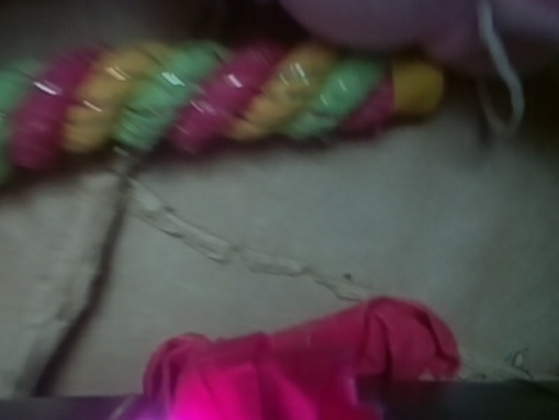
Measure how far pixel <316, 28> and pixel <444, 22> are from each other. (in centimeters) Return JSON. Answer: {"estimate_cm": 1.9}
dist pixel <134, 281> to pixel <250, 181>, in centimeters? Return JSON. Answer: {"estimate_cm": 3.3}
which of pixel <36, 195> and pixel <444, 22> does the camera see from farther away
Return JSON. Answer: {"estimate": "pixel <36, 195>"}
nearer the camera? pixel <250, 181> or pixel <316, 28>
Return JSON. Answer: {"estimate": "pixel <316, 28>"}
